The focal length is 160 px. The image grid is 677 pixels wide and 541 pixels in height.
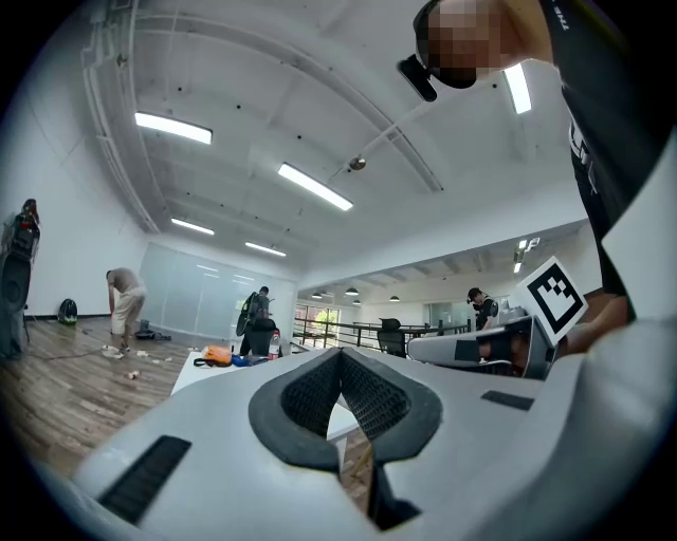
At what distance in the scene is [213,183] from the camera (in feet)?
10.33

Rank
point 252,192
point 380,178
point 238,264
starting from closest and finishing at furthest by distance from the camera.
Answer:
point 380,178
point 252,192
point 238,264

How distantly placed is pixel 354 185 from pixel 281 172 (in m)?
1.73

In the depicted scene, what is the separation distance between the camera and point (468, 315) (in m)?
5.23

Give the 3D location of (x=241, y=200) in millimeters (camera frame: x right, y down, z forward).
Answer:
(-2803, -1974, 3866)

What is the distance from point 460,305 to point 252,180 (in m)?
8.03

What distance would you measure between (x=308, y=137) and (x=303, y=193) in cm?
147.0

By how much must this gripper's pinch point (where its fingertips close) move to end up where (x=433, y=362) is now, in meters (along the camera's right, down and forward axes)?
(0.091, 0.047, 0.034)

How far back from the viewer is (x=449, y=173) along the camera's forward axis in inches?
91.29

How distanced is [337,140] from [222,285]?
5296 mm

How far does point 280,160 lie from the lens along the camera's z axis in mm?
2664

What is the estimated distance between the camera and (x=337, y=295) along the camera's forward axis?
6.36 meters

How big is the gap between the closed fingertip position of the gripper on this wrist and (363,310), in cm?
643.1

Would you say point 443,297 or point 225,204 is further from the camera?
point 443,297

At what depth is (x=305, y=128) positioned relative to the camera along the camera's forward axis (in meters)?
2.04

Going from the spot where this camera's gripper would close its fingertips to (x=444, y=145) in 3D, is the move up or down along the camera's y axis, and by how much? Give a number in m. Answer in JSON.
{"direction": "up", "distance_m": 2.009}

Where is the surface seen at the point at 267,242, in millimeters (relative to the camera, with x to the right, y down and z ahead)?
(-2815, -1050, 5696)

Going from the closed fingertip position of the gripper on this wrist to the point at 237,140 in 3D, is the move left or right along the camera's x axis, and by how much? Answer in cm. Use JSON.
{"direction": "left", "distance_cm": 192.5}

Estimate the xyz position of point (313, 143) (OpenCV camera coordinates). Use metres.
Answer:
(-0.477, -2.194, 2.308)

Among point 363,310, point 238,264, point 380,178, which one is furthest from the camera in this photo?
point 363,310

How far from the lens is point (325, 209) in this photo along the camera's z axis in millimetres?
4111

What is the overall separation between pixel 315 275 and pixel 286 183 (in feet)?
10.27

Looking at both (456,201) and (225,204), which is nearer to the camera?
(456,201)

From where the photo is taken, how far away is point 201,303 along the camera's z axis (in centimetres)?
402.6

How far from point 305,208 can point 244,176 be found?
1.72 metres

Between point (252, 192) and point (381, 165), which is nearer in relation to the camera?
point (381, 165)

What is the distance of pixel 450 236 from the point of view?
7.578 ft
